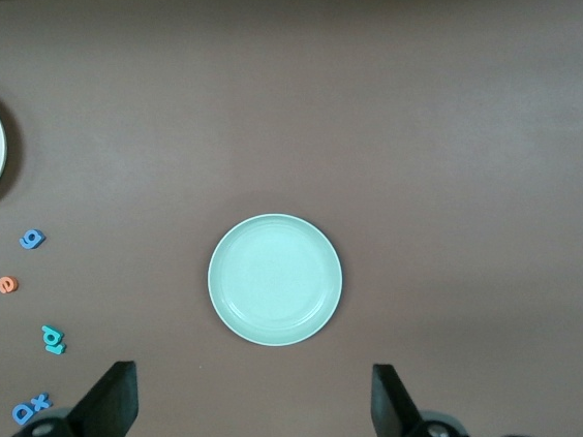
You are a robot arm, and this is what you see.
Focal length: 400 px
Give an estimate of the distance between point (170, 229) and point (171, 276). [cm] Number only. 7.3
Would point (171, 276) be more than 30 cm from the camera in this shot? Yes.
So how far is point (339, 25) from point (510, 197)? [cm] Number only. 36.2
